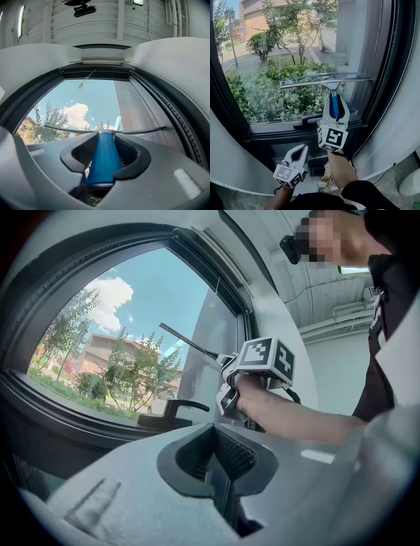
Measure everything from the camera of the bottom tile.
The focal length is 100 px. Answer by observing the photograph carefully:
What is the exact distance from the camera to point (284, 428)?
0.116 m

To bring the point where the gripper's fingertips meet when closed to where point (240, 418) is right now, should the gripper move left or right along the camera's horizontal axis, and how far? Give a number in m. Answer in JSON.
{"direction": "right", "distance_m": 0.056}

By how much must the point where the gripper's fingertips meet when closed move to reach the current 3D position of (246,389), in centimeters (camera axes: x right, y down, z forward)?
(5.4, -3.0, 5.9)

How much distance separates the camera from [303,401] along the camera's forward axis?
318 mm

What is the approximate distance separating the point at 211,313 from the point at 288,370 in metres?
0.512

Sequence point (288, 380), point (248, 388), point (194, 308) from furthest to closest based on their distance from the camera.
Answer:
point (194, 308), point (248, 388), point (288, 380)

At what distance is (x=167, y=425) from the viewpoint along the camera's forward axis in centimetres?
16.9

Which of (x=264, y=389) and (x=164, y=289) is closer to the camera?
(x=264, y=389)

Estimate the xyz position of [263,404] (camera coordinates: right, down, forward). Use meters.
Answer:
(0.082, 0.047, 0.145)

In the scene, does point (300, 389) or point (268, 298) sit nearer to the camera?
point (300, 389)

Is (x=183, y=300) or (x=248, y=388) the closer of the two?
(x=248, y=388)

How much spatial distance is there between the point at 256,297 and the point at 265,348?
0.934m

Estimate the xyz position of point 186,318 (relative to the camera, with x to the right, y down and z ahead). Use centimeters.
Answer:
(-10.8, -24.0, 37.1)

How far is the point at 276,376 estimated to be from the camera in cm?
13.7

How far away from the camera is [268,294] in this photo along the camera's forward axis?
0.633 meters

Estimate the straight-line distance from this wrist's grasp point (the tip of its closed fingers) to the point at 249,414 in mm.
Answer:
81

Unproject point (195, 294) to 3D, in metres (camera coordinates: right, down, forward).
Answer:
(-0.085, -0.407, 0.414)

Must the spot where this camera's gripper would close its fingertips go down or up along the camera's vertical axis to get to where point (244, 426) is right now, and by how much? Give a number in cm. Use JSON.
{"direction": "down", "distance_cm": 15.9}

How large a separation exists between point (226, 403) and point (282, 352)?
13.8 cm

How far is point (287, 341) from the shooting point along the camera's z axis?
0.442 meters

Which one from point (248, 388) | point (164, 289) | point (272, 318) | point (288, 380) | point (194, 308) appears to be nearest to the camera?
point (288, 380)

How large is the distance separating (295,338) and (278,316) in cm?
22.3

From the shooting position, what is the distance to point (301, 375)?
0.353m

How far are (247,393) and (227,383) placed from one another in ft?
0.134

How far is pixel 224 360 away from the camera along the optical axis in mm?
236

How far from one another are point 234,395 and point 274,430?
0.096 m

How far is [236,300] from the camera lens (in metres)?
0.541
